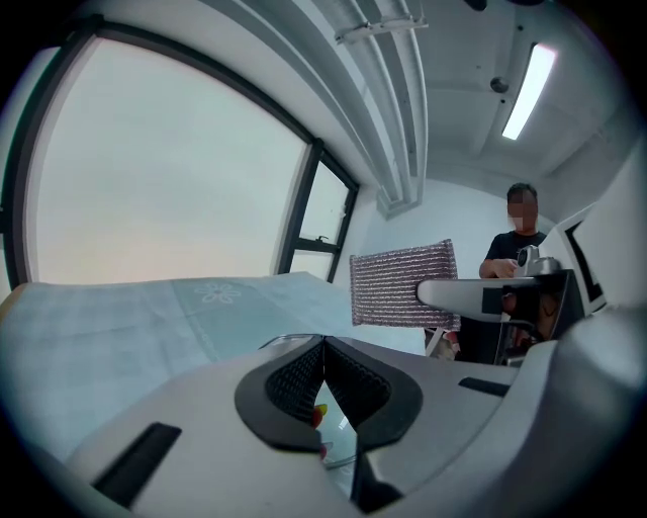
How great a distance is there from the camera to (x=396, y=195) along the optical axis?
7.607ft

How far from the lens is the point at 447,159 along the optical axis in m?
2.002

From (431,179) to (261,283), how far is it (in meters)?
3.048

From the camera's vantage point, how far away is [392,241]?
252.4 centimetres

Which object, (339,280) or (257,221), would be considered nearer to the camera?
(257,221)

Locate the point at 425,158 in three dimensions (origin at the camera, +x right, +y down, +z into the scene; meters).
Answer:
(0.990, -1.004, 1.181)

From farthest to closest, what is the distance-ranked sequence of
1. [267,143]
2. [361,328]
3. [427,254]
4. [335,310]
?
[267,143], [335,310], [361,328], [427,254]

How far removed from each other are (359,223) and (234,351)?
6.150 feet

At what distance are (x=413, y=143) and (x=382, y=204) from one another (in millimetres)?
1184

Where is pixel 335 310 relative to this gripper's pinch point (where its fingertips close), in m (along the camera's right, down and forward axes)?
(0.036, 0.156, 0.506)

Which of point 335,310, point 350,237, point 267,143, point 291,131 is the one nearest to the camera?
point 335,310

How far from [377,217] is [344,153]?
43.51 inches

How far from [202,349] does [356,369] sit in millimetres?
347

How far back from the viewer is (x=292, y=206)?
1.177 m

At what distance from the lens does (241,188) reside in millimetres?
836

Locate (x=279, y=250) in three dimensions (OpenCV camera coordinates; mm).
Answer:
(-374, -79, 1233)

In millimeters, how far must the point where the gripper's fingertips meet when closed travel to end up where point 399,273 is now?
94

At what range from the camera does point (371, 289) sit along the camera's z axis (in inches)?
6.69

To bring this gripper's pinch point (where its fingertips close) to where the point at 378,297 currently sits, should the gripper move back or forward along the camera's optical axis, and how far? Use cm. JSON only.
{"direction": "forward", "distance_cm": 5.4}

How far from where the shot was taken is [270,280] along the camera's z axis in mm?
731

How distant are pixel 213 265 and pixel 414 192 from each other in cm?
261.7

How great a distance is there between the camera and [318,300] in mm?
664

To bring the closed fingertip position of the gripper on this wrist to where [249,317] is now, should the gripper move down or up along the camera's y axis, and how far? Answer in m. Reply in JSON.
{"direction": "down", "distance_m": 0.117}

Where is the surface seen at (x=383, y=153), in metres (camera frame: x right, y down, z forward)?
(0.621, -1.126, 1.359)

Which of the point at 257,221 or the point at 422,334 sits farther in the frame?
the point at 257,221

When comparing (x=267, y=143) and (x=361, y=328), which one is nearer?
(x=361, y=328)

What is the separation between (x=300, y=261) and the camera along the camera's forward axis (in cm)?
151.0
